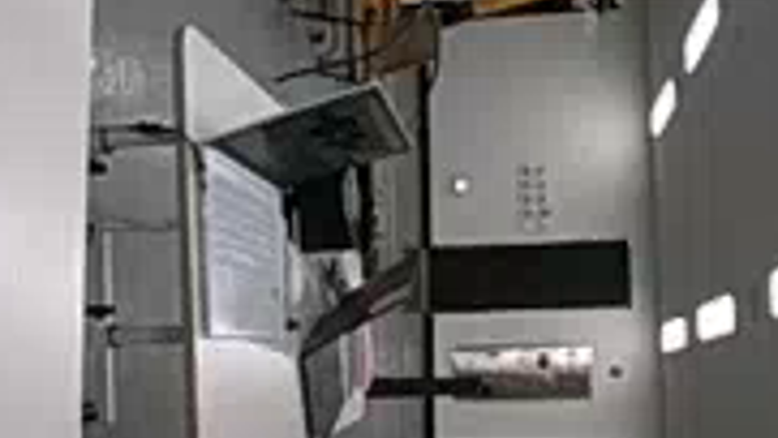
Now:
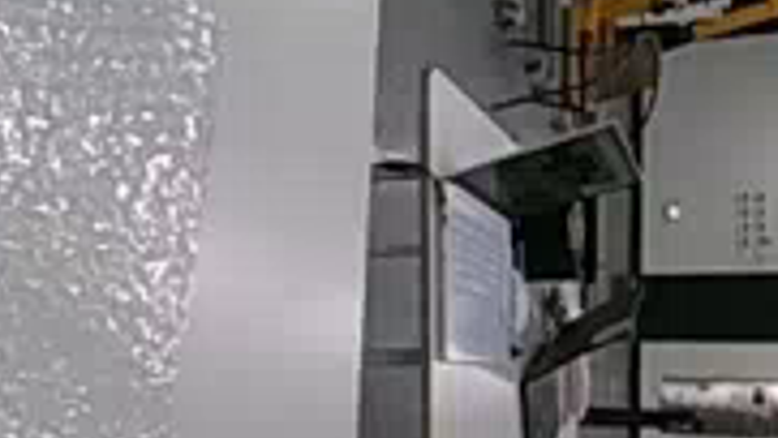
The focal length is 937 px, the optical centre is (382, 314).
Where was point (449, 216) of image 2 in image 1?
[209, 183]
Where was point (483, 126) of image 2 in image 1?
[248, 90]
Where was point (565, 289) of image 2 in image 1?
[345, 260]
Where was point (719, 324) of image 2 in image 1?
[505, 293]
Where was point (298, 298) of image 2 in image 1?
out of view
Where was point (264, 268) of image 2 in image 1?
out of view
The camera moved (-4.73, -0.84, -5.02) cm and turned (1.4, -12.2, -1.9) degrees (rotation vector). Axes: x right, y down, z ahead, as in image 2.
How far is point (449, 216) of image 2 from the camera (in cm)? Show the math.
Match in image 1: (209, 183)
Lens distortion: small
Without the rotation = (209, 183) rotated by (-1.4, 12.2, 1.9) degrees = (415, 206)
Shift in x = 415 - 449 = -34 px
Pixels from centre = 415 - 382 = 33 px
Depth = (focal length * move right - pixels from centre * move ahead) / shift = (937 * (-4.73) - 33 * (-5.02)) / (-34) = (-4432.01 - (-165.66)) / (-34) = -4266.35 / (-34) = 125.5 cm
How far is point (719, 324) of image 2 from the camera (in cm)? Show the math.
Match in image 1: (505, 293)
Lens distortion: small
Without the rotation = (505, 293) rotated by (-1.4, 12.2, 1.9) degrees = (717, 323)
Shift in x = 717 - 719 = -2 px, too small to triangulate
Estimated depth ≈ 741.8 cm
